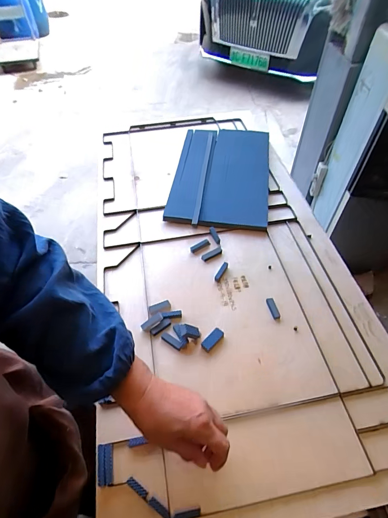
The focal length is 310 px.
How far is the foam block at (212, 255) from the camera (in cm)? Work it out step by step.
Edge pixels: (201, 259), (221, 249)
Actual size ≈ 4.5 cm
Size in the image = √((221 − 201)² + (259 − 249)²) = 22 px
Distance from the camera = focal length × actual size / size in the image = 310 × 4.5 / 22 = 63.4 cm
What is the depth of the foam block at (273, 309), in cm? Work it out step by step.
Edge pixels: (268, 298), (278, 320)
Actual size ≈ 4.2 cm
Size in the image = √((278 − 268)² + (320 − 298)²) = 24 px
Distance from the camera = focal length × actual size / size in the image = 310 × 4.2 / 24 = 54.2 cm
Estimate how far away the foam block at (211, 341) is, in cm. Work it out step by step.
Edge pixels: (202, 349), (221, 330)
Actual size ≈ 4.3 cm
Size in the image = √((221 − 202)² + (349 − 330)²) = 27 px
Distance from the camera = focal length × actual size / size in the image = 310 × 4.3 / 27 = 49.4 cm
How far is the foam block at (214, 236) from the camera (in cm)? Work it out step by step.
Edge pixels: (210, 227), (219, 245)
Actual size ≈ 4.2 cm
Size in the image = √((219 − 210)² + (245 − 227)²) = 20 px
Distance from the camera = focal length × actual size / size in the image = 310 × 4.2 / 20 = 65.1 cm
